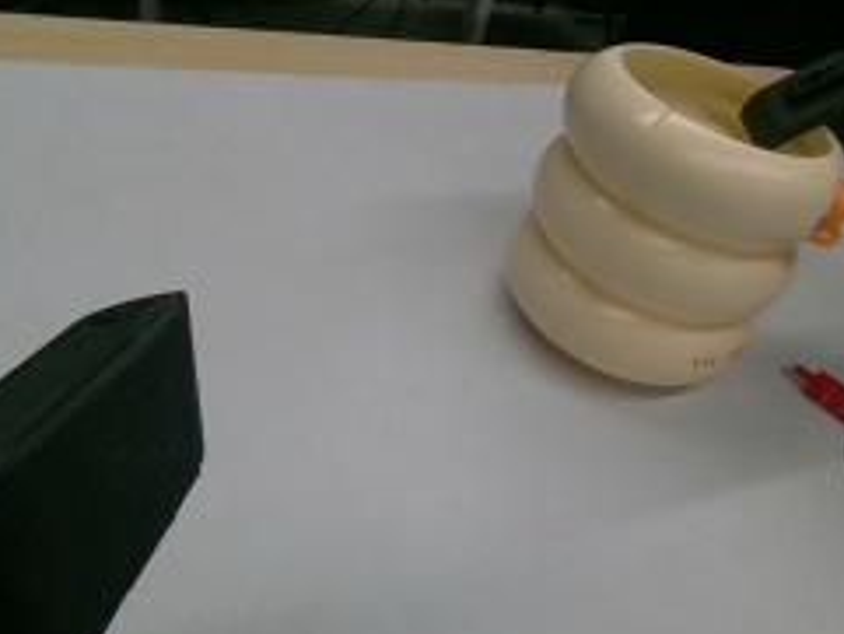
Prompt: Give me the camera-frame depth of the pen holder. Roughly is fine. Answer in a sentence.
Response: It's roughly 9in from the lens.

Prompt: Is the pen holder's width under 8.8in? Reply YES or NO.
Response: YES

